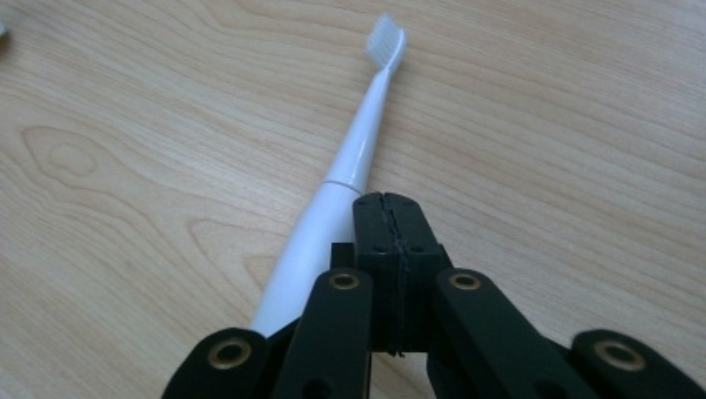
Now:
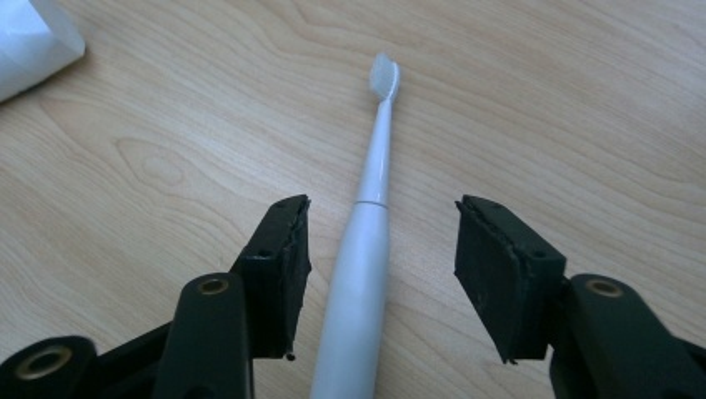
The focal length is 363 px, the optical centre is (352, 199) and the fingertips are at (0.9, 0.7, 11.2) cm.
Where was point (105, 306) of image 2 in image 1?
out of view
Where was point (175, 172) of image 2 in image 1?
[86, 161]
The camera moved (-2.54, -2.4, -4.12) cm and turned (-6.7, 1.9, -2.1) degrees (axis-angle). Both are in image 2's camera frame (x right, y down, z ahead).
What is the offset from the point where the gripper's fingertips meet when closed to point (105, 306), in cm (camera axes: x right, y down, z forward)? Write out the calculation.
In image 1: out of view, so can't triangulate
Estimated depth: about 16.8 cm
Right of the camera = (x - centre x) * depth / focal length = (105 - 352) * 16.8 / 363 = -11.4 cm
Down from the camera = (y - centre y) * depth / focal length = (306 - 199) * 16.8 / 363 = 5.0 cm
Offset = (right, down, depth) - fingertips = (-11.4, 5.0, 16.8) - (0.9, 0.7, 11.2) = (-12.3, 4.3, 5.6) cm
Between the fingers? no
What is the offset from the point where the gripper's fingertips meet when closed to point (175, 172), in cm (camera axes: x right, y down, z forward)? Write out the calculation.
In image 1: (86, 161)
Lens distortion: small
Without the rotation = (86, 161) rotated by (6.7, -1.9, 2.1) degrees = (63, 105)
Disparity in x = 63 - 175 = -112 px
Pixels from centre = 63 - 352 = -289 px
Depth = (focal length * move right - pixels from centre * move ahead) / disparity = (363 * (-2.54) - (-289) * (-4.12)) / (-112) = (-922.02 - 1190.68) / (-112) = -2112.7 / (-112) = 18.9 cm
Right of the camera = (x - centre x) * depth / focal length = (175 - 352) * 18.9 / 363 = -9.2 cm
Down from the camera = (y - centre y) * depth / focal length = (172 - 199) * 18.9 / 363 = -1.4 cm
Offset = (right, down, depth) - fingertips = (-9.2, -1.4, 18.9) - (0.9, 0.7, 11.2) = (-10.1, -2.1, 7.7) cm
Between the fingers? no
